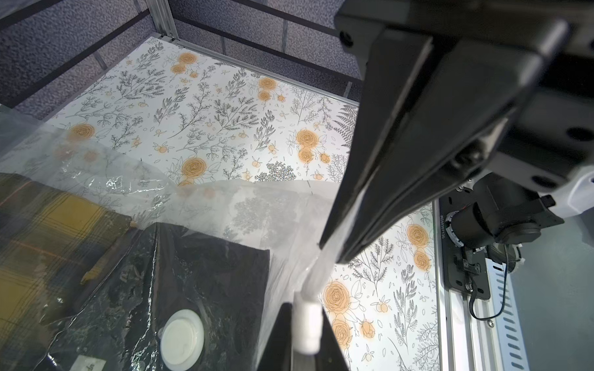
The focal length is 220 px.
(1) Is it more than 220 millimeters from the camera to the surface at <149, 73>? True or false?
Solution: True.
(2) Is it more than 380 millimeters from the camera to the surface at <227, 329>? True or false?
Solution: False.
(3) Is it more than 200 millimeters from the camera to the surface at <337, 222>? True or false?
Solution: False.
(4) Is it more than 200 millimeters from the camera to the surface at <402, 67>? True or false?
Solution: False.
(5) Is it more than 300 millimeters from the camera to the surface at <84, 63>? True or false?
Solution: True.
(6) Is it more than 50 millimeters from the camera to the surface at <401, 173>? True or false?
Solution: True.
